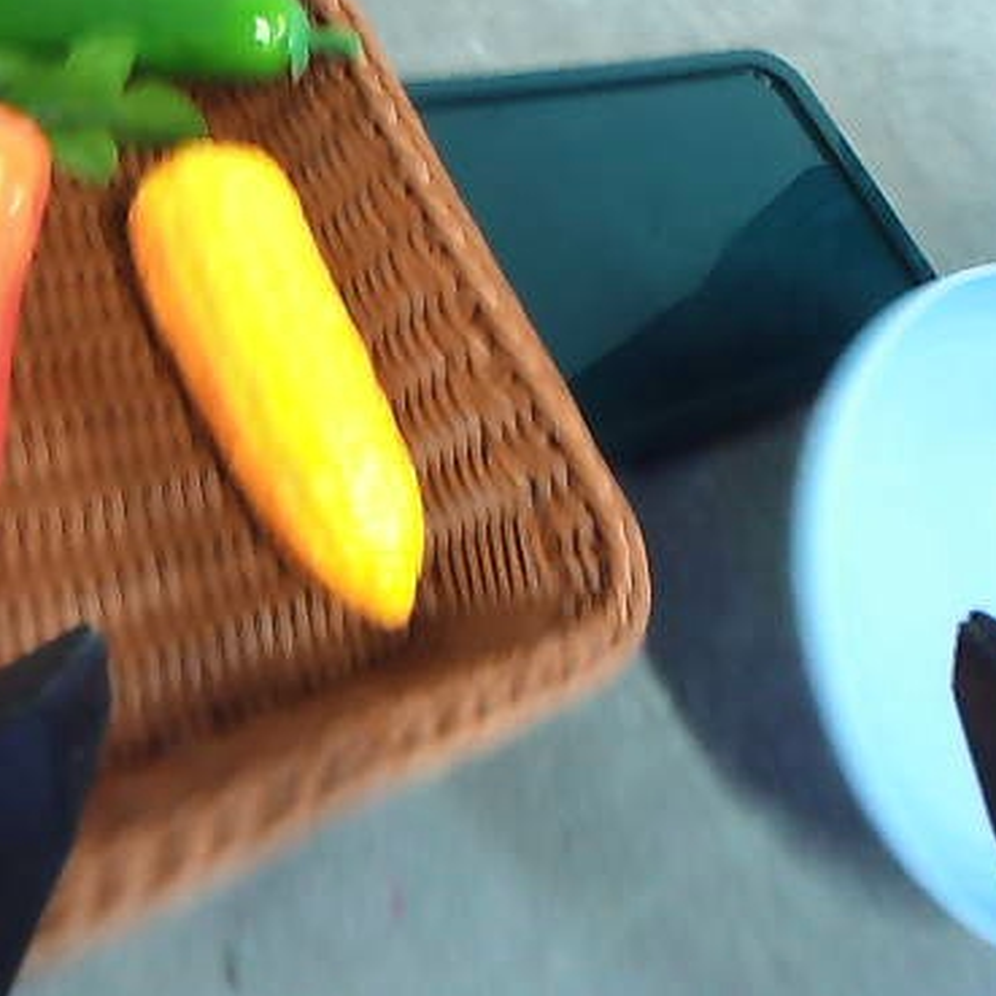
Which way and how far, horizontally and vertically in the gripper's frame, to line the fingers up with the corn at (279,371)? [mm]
Left: 67 millimeters, down: 42 millimeters
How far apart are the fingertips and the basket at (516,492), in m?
Approx. 0.216 meters
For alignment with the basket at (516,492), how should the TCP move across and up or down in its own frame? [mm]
Left: 6 millimeters, down: 83 millimeters
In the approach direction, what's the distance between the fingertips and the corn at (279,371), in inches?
Approx. 7.4 inches
